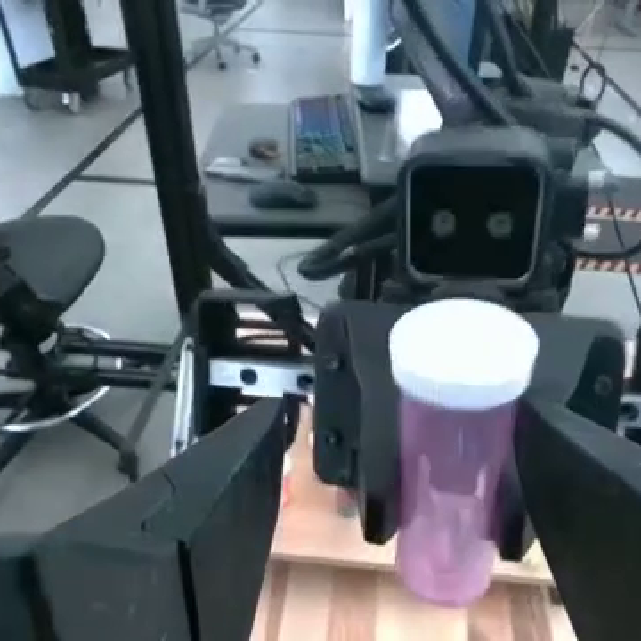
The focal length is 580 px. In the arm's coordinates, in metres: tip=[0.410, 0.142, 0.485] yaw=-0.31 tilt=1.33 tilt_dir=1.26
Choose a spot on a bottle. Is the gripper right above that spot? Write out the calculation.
Bottle: at (456, 444)
Going straight down, the gripper lands at: (403, 423)
Gap right in the picture ~ 0.008 m
Gap up in the picture ~ -0.009 m
Picture right, in the arm's axes = (cos(yaw), sin(yaw)) = (cos(-0.31), sin(-0.31)) = (0.952, -0.305)
Picture up, in the arm's axes = (-sin(yaw), cos(yaw)) = (0.305, 0.952)
Move = gap right * picture right + gap up * picture up = 0.008 * (0.952, -0.305) + (-0.009) * (0.305, 0.952) = (0.005, -0.011) m
Goal = tip + move = (0.410, 0.142) + (0.005, -0.011) = (0.415, 0.131) m
Length of the move = sqrt(0.005**2 + (-0.011)**2) = 0.012 m
Lined up (within 0.02 m)? 0.012 < 0.02, so yes
